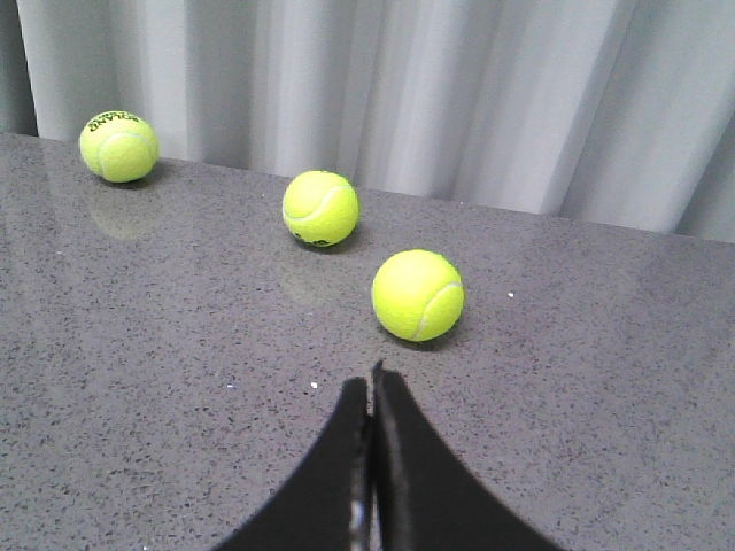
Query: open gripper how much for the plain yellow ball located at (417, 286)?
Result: About 6.4 centimetres.
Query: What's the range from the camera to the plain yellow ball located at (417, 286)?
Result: About 38.7 centimetres.
